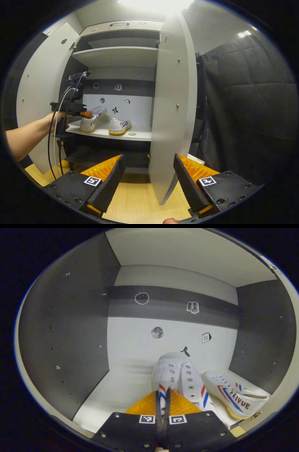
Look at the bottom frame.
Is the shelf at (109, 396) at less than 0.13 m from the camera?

No.

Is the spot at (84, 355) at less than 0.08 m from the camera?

No.

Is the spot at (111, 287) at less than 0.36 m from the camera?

Yes.

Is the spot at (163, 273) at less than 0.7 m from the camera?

Yes.

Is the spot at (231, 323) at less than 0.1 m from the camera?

No.

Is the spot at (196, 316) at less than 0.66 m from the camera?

Yes.

